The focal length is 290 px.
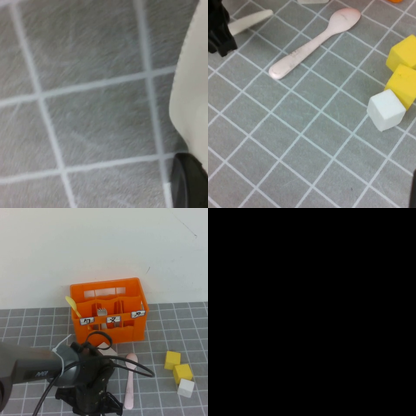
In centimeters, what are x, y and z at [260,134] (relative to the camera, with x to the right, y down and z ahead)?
(-6.2, 3.7, 35.7)

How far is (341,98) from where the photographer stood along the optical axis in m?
0.375

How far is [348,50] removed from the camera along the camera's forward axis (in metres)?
0.405

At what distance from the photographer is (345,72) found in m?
0.391

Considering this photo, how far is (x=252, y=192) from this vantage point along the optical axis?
1.079ft

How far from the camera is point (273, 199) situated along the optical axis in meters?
0.326

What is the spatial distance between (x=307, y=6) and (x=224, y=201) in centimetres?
29.1

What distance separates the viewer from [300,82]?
0.385 metres

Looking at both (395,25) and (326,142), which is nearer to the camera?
(326,142)

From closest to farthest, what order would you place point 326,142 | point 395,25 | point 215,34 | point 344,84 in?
point 215,34
point 326,142
point 344,84
point 395,25

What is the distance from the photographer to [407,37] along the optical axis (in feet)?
1.371

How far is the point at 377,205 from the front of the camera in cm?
32.3

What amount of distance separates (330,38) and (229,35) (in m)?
0.143

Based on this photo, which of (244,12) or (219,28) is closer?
(219,28)

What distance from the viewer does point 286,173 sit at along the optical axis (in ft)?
1.106

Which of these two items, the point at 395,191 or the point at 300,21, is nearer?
the point at 395,191

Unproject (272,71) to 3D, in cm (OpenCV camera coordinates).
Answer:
(-5.2, -4.3, 38.8)

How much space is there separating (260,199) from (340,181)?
0.092m

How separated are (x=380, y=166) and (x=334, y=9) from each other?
0.236 metres

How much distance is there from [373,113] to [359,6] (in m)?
0.178

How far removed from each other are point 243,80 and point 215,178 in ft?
0.423

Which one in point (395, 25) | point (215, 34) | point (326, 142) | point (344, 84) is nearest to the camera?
point (215, 34)

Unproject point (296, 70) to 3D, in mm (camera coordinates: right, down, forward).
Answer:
(-21, -44, 393)
